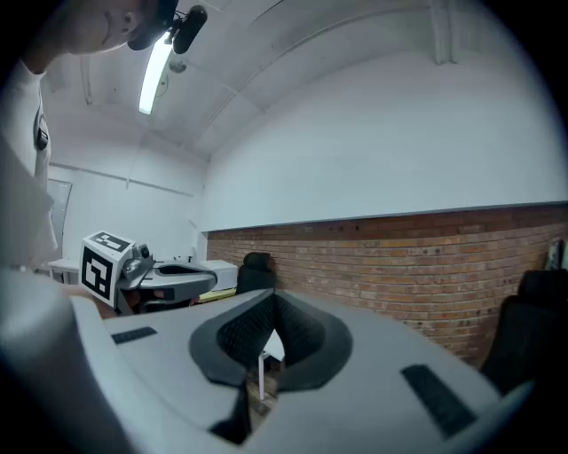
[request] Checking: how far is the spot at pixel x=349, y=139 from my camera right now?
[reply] Depth: 83.5 cm.
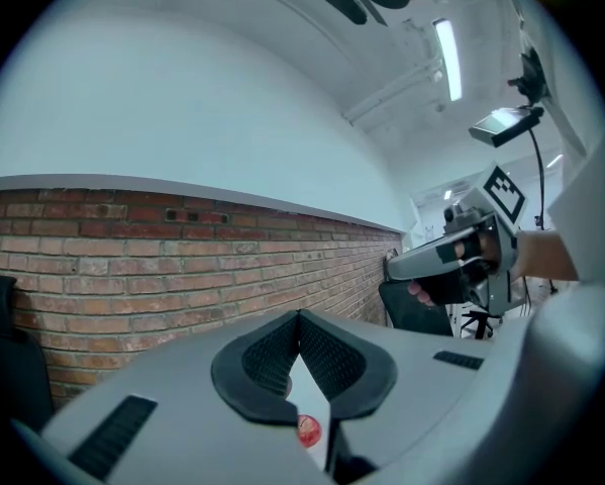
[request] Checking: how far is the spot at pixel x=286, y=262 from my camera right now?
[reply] Depth: 73.4 cm.
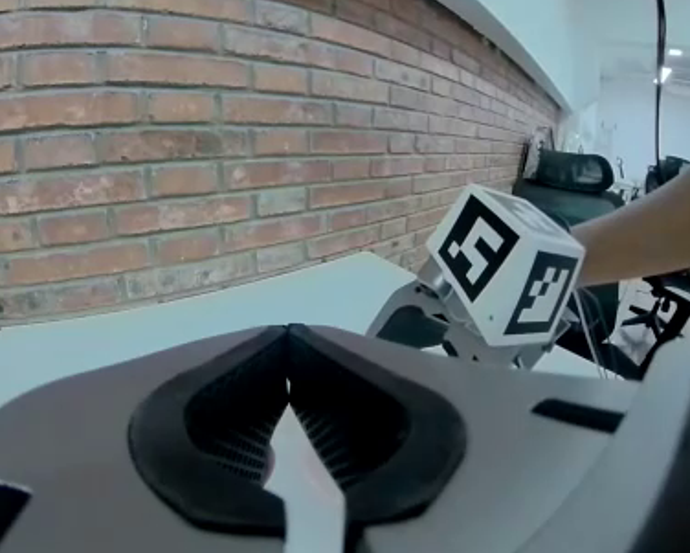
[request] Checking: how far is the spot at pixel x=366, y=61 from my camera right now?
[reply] Depth: 50.3 cm.
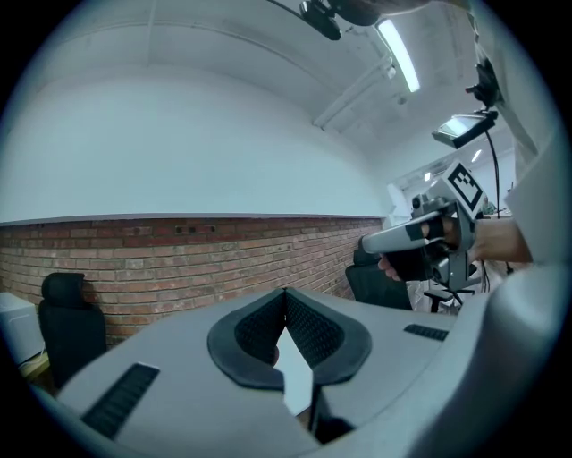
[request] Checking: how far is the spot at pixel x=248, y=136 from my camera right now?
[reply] Depth: 92.1 cm.
